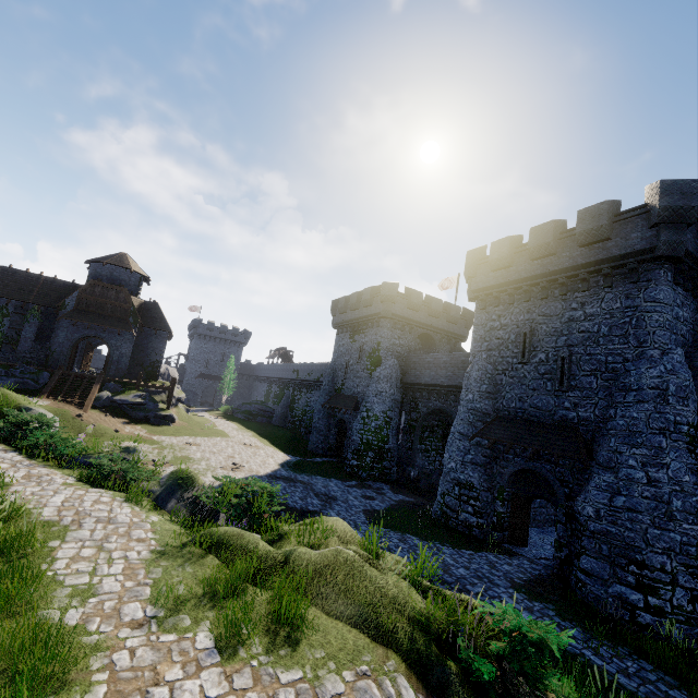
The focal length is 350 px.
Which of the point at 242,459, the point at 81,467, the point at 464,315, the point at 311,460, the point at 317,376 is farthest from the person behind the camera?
the point at 317,376

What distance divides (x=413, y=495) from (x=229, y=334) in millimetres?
58150

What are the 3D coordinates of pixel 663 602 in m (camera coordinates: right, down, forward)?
(10.68, 8.61, 11.84)

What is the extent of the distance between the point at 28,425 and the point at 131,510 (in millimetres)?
9068

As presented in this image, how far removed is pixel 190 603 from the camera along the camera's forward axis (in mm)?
5715

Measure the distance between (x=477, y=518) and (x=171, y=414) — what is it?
28.7 m

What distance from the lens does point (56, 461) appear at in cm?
1134

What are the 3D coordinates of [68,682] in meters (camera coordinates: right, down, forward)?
(-3.23, 3.83, 4.01)

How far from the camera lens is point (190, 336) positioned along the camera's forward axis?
76.0m

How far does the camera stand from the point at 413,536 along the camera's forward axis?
17.2 metres

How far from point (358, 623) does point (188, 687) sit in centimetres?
271

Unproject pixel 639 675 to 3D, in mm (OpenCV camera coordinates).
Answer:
(7990, 8979, 9594)

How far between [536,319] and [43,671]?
2104cm

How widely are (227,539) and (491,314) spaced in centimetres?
1923

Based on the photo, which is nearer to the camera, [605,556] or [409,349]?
[605,556]

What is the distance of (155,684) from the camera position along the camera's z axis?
4.20 meters

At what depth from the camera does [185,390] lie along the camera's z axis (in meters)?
69.5

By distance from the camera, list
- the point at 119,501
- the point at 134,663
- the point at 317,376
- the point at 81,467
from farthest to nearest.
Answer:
the point at 317,376 > the point at 81,467 > the point at 119,501 > the point at 134,663

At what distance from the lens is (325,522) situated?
9.50 metres

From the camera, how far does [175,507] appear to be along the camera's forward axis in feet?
31.7

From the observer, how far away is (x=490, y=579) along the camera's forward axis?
44.8ft

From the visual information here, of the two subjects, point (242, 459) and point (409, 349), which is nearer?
point (242, 459)

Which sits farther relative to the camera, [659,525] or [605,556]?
[605,556]
